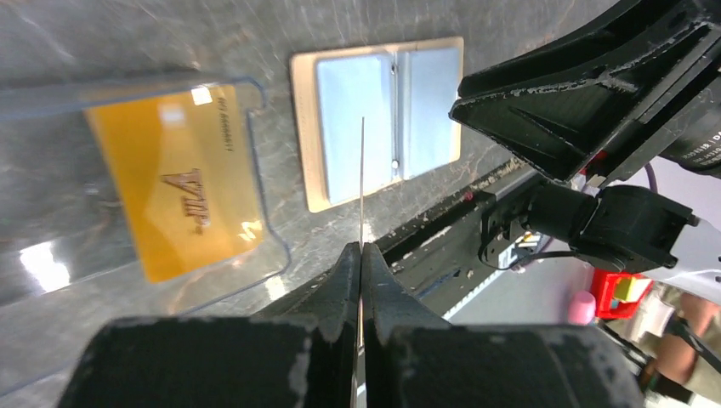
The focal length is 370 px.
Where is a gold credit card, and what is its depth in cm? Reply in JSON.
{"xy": [171, 136], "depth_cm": 15.5}
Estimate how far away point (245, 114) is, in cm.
20.9
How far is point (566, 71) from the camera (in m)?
0.188
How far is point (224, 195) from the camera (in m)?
0.178
